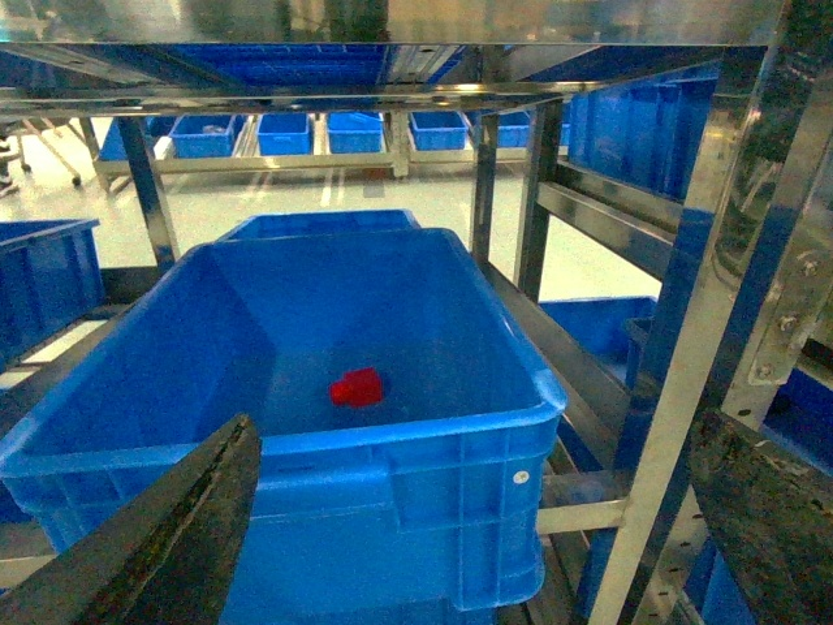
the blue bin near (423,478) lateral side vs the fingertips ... Left.
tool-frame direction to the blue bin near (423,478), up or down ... Down.
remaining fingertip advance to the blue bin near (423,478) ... 14 cm.
